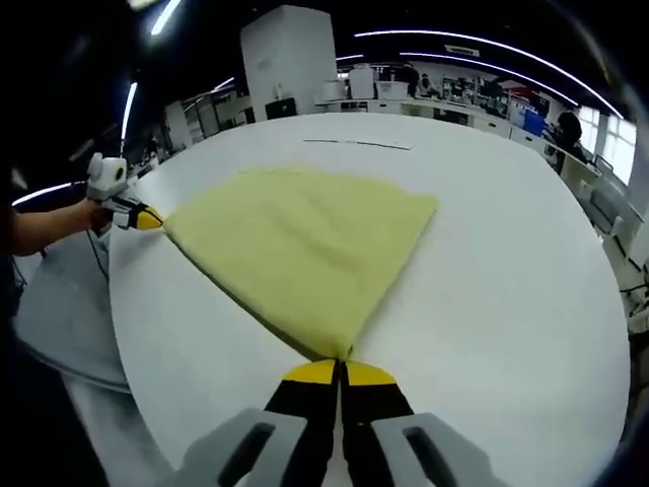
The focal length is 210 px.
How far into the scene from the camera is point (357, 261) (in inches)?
6.53

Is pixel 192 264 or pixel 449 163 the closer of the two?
pixel 192 264

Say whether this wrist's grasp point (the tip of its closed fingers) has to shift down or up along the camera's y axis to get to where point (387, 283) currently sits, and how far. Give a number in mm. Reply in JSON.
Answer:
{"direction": "up", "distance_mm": 39}

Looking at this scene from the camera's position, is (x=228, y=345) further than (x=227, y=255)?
No

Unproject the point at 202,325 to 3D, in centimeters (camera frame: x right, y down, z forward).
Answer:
(-10.8, 5.2, 14.5)

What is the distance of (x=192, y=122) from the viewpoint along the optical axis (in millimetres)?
3969

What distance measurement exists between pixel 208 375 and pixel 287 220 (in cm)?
16.5

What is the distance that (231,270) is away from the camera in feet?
0.589

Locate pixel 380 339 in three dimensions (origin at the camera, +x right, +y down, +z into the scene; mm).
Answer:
(29, 49, 127)

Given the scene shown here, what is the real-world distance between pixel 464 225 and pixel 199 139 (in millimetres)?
6590

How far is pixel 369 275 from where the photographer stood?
155mm

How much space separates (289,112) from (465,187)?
8.789ft

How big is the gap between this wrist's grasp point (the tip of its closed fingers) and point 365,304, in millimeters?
30

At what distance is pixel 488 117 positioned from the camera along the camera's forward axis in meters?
1.431

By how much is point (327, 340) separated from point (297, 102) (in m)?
2.947

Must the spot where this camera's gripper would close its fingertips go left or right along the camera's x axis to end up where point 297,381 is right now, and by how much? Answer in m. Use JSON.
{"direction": "left", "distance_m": 0.028}

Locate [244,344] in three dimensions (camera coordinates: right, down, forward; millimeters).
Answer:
(-63, 58, 133)

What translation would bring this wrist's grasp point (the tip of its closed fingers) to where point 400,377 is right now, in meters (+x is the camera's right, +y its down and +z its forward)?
(0.027, 0.013, -0.020)

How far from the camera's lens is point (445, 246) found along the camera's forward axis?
0.179 m

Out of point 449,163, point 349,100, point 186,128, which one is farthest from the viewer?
point 186,128

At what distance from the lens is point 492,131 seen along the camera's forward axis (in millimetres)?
1347

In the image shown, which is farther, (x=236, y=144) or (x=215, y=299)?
(x=236, y=144)

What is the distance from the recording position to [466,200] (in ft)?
0.767

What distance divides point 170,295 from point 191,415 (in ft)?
0.416

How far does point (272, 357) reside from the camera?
125 mm

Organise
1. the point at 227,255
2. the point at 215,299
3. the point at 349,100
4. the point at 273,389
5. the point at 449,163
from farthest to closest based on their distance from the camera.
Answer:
the point at 349,100 > the point at 449,163 > the point at 227,255 > the point at 215,299 > the point at 273,389

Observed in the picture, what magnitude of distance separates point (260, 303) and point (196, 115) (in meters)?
6.723
